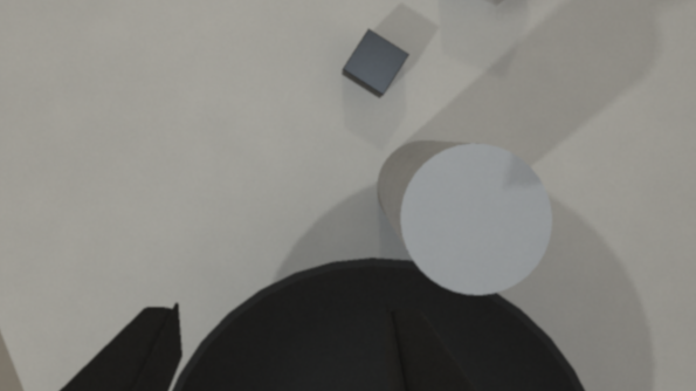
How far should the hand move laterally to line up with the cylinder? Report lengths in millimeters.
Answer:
49 mm right
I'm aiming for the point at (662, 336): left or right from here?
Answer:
Right
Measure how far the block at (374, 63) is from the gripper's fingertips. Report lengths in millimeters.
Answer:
132 mm
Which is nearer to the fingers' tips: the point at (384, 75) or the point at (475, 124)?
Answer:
The point at (384, 75)
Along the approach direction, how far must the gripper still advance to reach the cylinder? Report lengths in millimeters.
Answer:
45 mm
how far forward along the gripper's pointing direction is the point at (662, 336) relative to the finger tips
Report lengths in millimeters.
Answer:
110 mm
